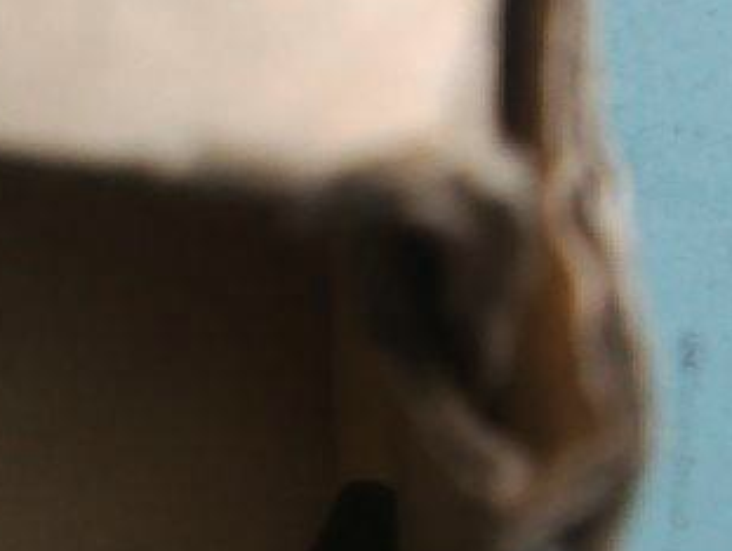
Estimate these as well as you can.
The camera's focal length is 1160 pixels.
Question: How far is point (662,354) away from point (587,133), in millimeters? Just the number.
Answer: 58

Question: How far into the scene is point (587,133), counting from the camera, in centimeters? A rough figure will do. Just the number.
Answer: 29

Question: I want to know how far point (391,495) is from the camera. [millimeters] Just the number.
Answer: 114

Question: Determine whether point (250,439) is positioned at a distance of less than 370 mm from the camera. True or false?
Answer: true

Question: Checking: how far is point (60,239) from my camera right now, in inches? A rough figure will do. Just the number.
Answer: 8

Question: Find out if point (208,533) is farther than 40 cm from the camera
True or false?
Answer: false

